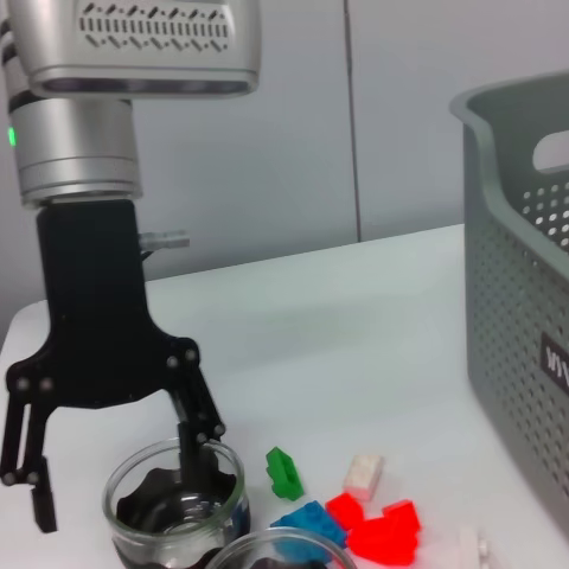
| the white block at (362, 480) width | 0.7 in |
